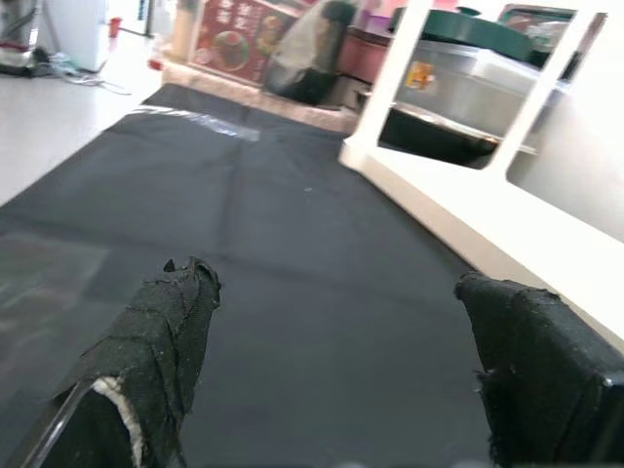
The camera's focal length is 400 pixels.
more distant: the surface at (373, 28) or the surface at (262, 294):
the surface at (373, 28)
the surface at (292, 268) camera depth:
29.0 cm
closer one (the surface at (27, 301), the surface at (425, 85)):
the surface at (27, 301)
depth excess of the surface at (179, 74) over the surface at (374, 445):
69.7 cm
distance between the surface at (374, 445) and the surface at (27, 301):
17.5 cm
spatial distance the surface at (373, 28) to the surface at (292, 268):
94.5 cm
